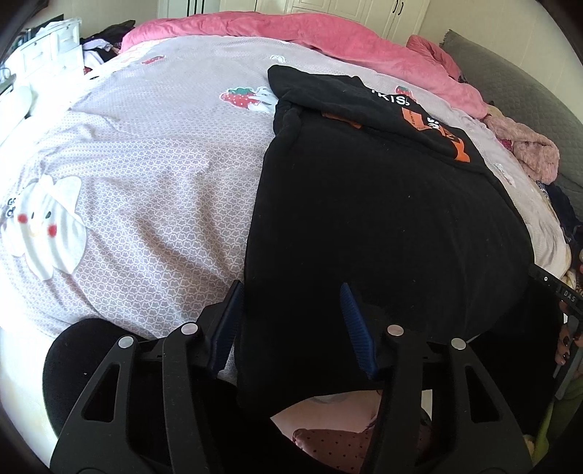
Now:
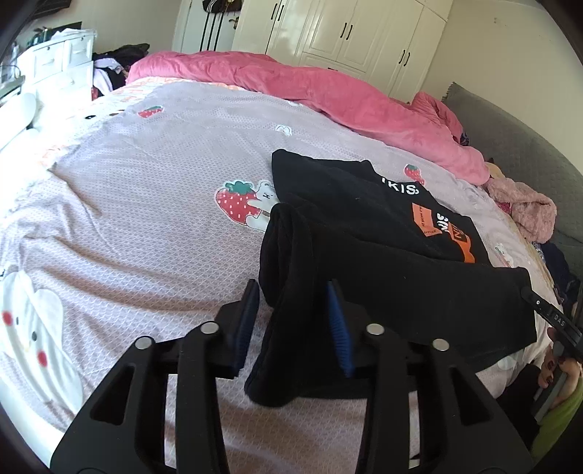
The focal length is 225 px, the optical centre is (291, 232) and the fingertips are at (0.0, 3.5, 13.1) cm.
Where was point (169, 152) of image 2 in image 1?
[177, 78]
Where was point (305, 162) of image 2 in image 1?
[297, 72]
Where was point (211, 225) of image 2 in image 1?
[218, 109]
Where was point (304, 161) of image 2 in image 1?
[297, 71]
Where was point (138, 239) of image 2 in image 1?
[154, 124]
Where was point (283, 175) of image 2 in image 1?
[278, 79]
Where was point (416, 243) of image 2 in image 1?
[407, 130]
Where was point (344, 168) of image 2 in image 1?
[334, 77]
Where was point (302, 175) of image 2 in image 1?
[296, 79]
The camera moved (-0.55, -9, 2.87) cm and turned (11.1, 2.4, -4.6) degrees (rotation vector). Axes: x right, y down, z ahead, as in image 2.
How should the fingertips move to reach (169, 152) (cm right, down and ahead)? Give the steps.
Same point in image 1: (177, 78)
Lens distortion: too large to triangulate
Depth by eye ≈ 25.8 cm
Right of the camera ≈ -16.4 cm
Down from the camera ≈ -10.7 cm
From the fingertips = (right, down, depth) − fingertips = (-16.4, -10.7, 25.8) − (0.0, 3.5, 13.1) = (-16.4, -14.2, 12.7) cm
If I closed now, would that point be between the fingertips? no
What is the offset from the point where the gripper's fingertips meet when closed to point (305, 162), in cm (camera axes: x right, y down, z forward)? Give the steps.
Same point in image 1: (297, 72)
Lens distortion: too large to triangulate
Depth by eye ≈ 29.1 cm
Right of the camera ≈ 1.9 cm
Down from the camera ≈ -9.4 cm
From the fingertips = (right, down, depth) − fingertips = (1.9, -9.4, 29.1) − (0.0, 3.5, 13.1) = (1.9, -12.9, 16.0) cm
If I closed now, would that point be between the fingertips? no
